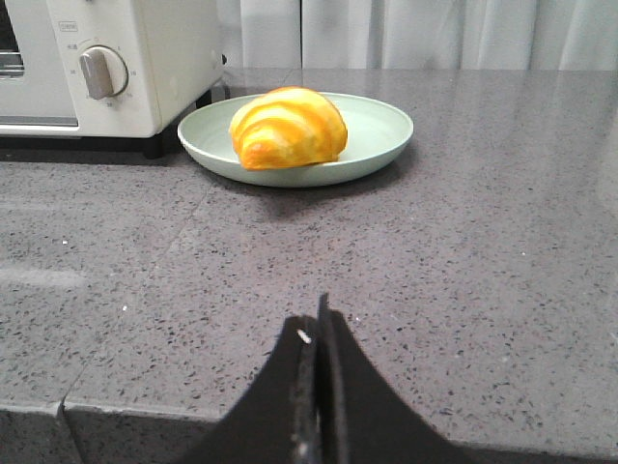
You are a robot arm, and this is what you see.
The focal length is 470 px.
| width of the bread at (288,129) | 3.1 inches |
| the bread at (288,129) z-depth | 11.7 inches |
